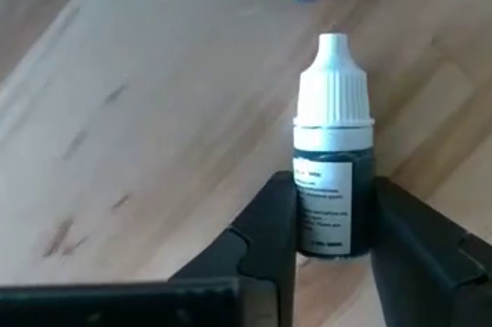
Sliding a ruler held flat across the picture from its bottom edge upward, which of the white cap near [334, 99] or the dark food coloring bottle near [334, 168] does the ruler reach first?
The dark food coloring bottle
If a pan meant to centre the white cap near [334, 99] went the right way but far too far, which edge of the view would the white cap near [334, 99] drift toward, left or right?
Left
